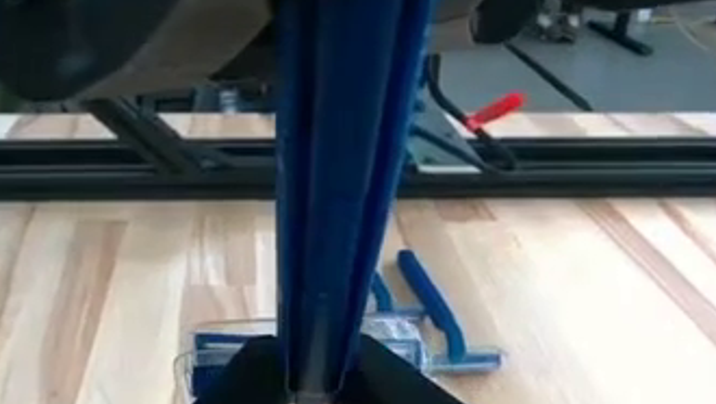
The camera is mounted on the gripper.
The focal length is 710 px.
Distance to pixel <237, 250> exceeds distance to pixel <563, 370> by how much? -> about 3.2 in
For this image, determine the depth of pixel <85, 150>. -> about 20.8 in
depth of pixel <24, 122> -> about 24.0 in
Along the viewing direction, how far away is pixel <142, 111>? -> about 18.9 in
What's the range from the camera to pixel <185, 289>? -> about 15.9 in
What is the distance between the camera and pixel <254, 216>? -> about 19.4 in
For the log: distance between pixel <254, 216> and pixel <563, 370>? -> about 9.0 in
